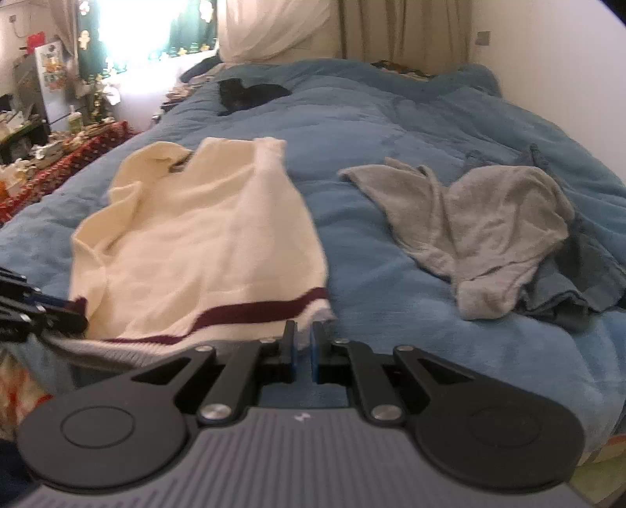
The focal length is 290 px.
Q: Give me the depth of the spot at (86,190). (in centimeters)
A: 48.8 cm.
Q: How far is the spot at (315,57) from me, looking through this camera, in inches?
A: 58.3 in.
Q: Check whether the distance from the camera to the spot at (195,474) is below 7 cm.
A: Yes.
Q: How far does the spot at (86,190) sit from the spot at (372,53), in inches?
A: 65.5 in.
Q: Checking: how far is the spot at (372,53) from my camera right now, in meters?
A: 1.386 m.
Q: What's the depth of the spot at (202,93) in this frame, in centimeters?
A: 121.9 cm.
